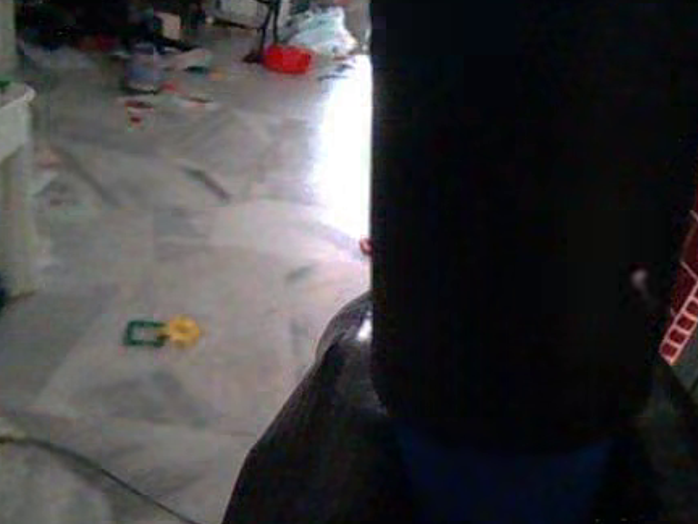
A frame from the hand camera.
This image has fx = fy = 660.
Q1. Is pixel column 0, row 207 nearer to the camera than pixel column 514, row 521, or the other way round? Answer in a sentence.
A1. That's pixel column 514, row 521.

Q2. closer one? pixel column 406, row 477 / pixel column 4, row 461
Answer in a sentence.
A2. Pixel column 406, row 477 is nearer the lens.

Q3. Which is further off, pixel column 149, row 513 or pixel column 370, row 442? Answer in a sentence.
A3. Pixel column 149, row 513 is farther.

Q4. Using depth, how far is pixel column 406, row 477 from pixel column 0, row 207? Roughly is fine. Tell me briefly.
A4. roughly 1.32 m

